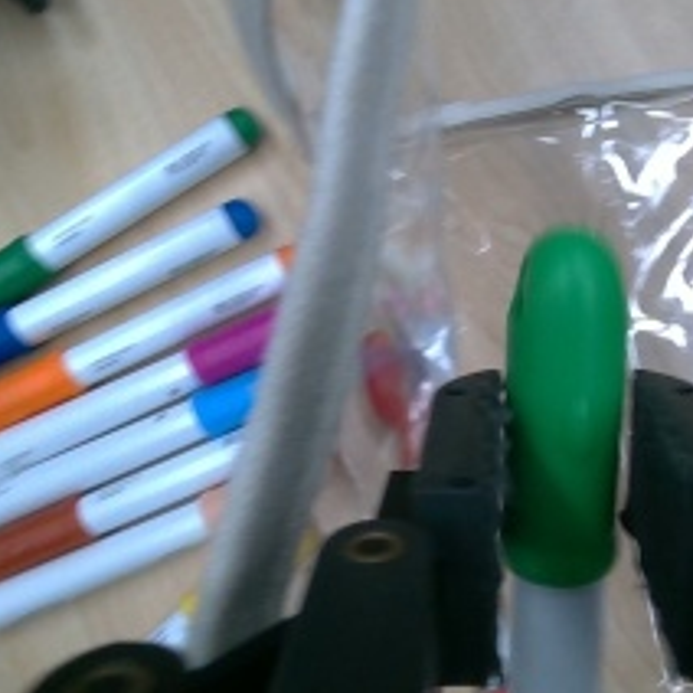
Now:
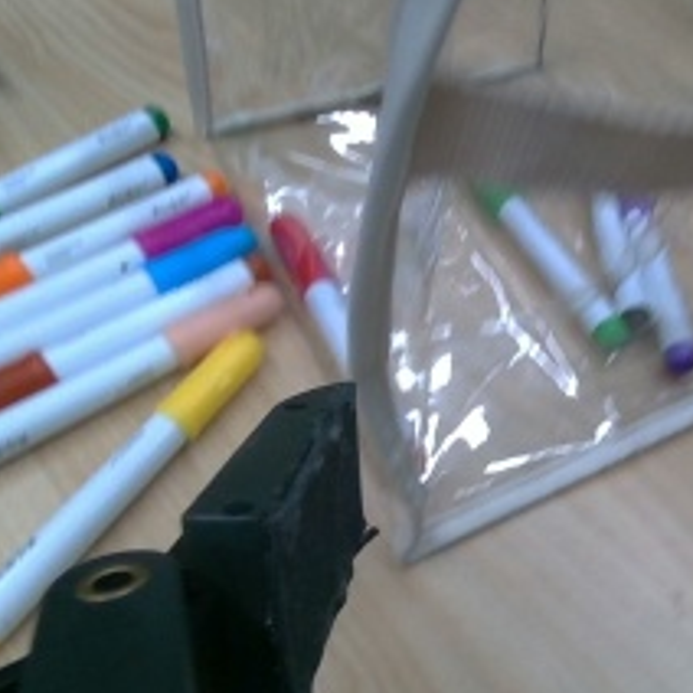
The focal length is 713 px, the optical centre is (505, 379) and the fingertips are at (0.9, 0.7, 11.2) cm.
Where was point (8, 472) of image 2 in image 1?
[50, 617]
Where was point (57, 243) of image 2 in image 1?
[108, 340]
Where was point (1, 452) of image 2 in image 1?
[39, 608]
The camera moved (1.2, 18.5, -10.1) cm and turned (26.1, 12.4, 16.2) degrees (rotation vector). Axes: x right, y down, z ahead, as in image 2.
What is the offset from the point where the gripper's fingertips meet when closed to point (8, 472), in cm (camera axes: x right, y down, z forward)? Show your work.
In image 1: (50, 617)
Lens distortion: small
With the camera's turn undone = (50, 617) rotated by (-26.1, -12.4, -16.2) degrees = (-287, 1485)
Shift in y = 1485 - 472 = 1013 px
Pixels from centre = 1485 - 379 = 1106 px
Depth = (focal length × move down - pixels from centre × move ahead) / shift = (713 × 18.5 - 1106 × (-10.1)) / 1013 = (13190.5 - (-11170.6)) / 1013 = 24361.1 / 1013 = 24.0 cm
Right of the camera ≈ -16.9 cm
Down from the camera ≈ 3.2 cm
From the fingertips = (right, down, depth) - fingertips = (-16.9, 3.2, 24.0) - (0.9, 0.7, 11.2) = (-17.8, 2.5, 12.8) cm
Between the fingers? no
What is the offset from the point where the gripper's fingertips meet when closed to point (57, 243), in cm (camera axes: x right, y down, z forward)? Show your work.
In image 1: (108, 340)
Lens distortion: small
With the camera's turn undone = (108, 340) rotated by (-26.1, -12.4, -16.2) degrees = (-143, 888)
Shift in y = 888 - 243 = 645 px
Pixels from centre = 888 - 379 = 509 px
Depth = (focal length × move down - pixels from centre × move ahead) / shift = (713 × 18.5 - 509 × (-10.1)) / 645 = (13190.5 - (-5140.9)) / 645 = 18331.4 / 645 = 28.4 cm
Right of the camera ≈ -18.0 cm
Down from the camera ≈ -5.5 cm
From the fingertips = (right, down, depth) - fingertips = (-18.0, -5.5, 28.4) - (0.9, 0.7, 11.2) = (-18.9, -6.2, 17.2) cm
Between the fingers? no
